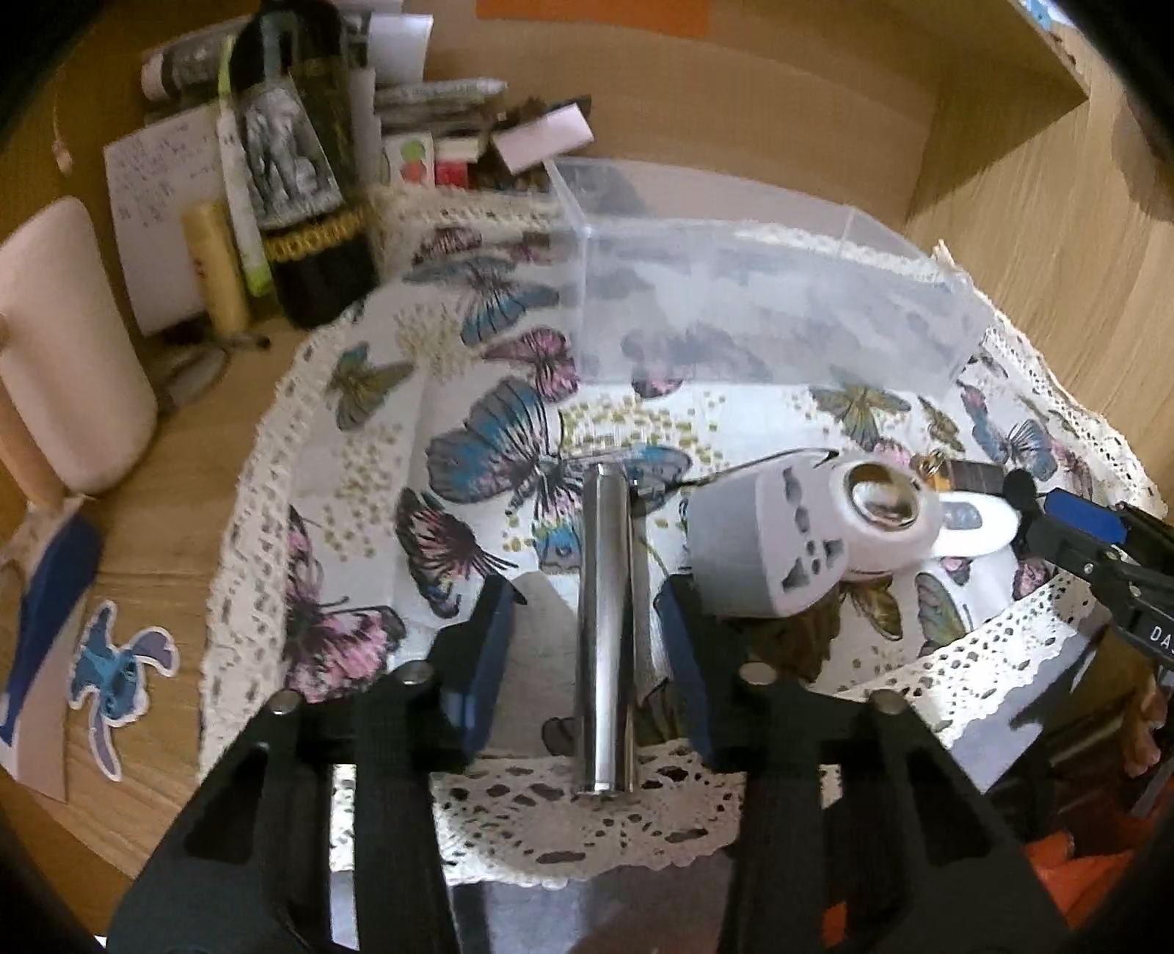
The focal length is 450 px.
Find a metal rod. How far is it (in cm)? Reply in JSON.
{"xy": [605, 687], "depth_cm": 10.3}
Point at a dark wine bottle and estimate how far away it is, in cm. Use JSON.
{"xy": [323, 227], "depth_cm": 19.1}
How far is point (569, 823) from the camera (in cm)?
8.6
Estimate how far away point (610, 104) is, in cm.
30.8
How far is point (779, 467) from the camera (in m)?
0.10
